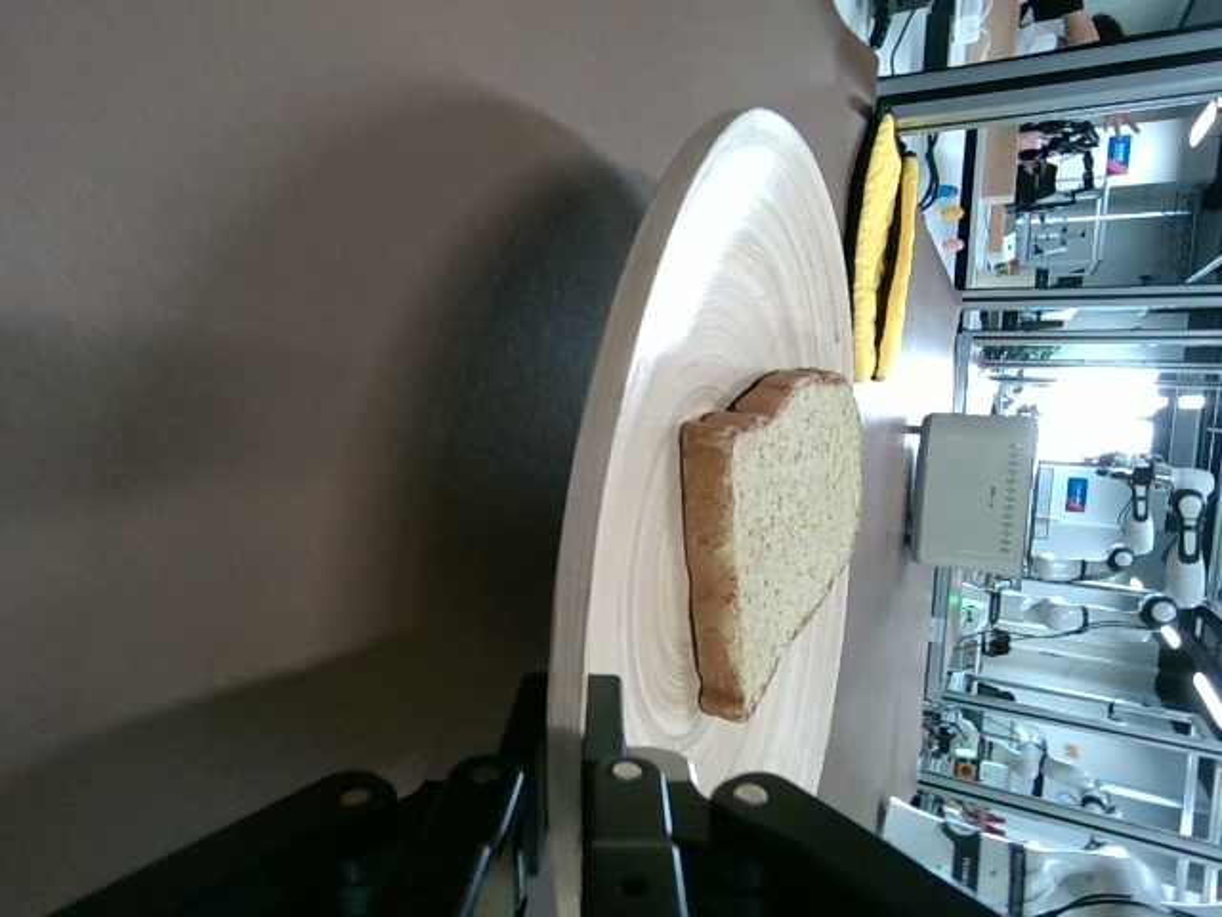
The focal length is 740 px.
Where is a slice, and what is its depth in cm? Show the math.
Location: (770, 463)
Endpoints: (767, 375), (780, 659)
Apparent size = √((780 - 767)² + (659 - 375)²) = 284 px
Physical size ≈ 11.3 cm
Depth = focal length × physical size / apparent size = 740 × 11.3 / 284 = 29.4 cm
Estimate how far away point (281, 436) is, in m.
0.157
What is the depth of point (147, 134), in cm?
12.9
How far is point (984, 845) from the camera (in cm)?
114.4
